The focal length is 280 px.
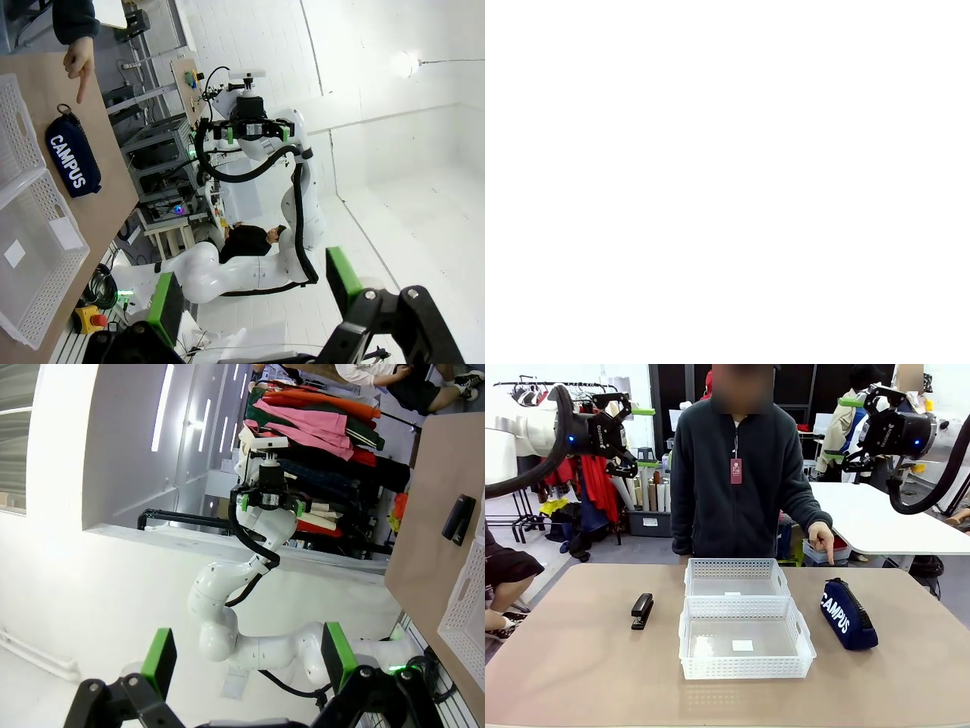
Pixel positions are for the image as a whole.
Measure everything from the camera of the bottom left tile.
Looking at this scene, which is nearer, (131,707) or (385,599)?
(131,707)

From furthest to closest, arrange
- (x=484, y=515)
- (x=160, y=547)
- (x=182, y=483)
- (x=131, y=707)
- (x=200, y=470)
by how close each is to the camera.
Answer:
(x=200, y=470), (x=182, y=483), (x=160, y=547), (x=484, y=515), (x=131, y=707)

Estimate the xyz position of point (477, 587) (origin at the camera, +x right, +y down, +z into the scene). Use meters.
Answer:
(0.484, 0.082, 0.428)

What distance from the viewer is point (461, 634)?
0.452m

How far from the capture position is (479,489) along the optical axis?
1.535 ft

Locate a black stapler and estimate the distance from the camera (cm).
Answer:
(458, 519), 50.5 cm

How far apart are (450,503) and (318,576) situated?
4.431ft

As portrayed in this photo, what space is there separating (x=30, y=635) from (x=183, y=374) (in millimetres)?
3786

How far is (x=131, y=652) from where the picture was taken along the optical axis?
7.099 ft

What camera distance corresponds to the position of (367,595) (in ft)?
6.254

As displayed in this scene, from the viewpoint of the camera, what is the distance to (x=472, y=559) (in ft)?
1.364

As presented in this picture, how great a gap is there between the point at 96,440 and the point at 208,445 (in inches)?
143.78

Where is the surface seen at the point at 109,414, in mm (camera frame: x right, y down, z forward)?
(-1133, -1130, 2033)

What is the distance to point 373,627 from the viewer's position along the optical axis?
198.7 centimetres

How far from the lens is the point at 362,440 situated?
5.222 feet

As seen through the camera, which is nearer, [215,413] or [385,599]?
[385,599]

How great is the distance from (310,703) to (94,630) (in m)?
2.057

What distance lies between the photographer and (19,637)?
236.8 cm
